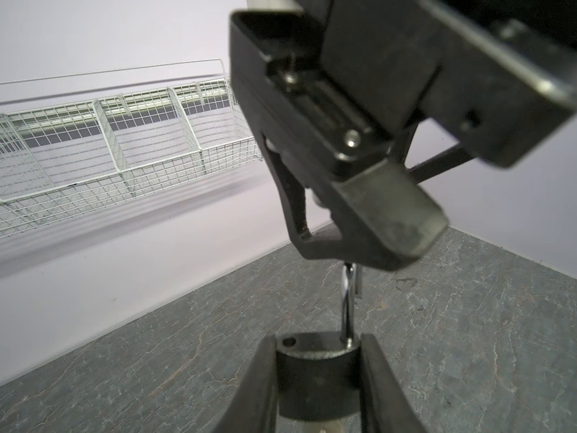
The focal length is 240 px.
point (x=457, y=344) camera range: 35 centimetres.
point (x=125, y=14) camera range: 42 centimetres.
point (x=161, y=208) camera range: 56 centimetres.
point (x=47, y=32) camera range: 39 centimetres.
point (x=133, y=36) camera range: 43 centimetres.
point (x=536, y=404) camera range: 27 centimetres.
